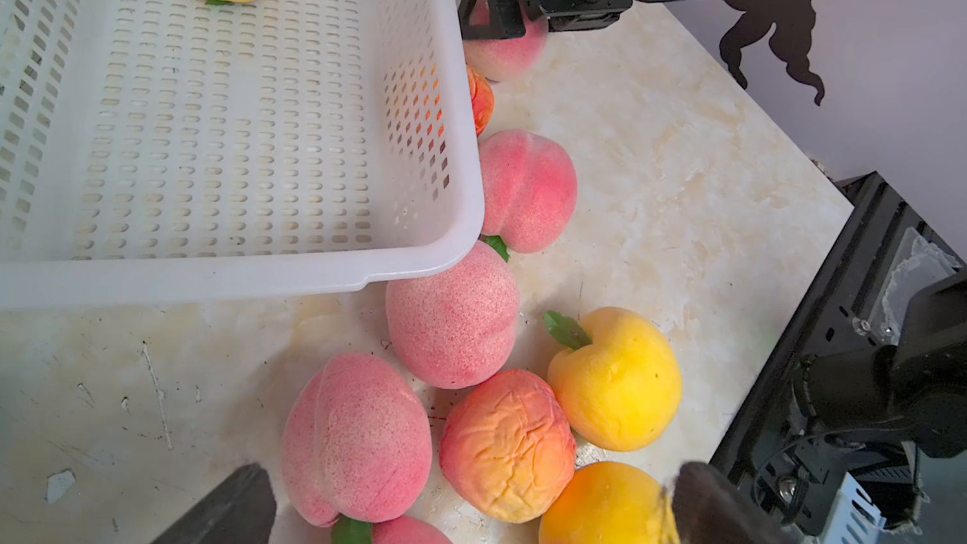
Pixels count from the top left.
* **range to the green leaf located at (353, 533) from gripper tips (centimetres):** 13
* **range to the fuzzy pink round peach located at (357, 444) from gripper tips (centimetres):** 11
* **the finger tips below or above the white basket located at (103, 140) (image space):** below
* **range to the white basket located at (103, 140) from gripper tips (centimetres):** 31
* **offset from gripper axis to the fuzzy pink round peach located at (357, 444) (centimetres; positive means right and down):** -5, 7
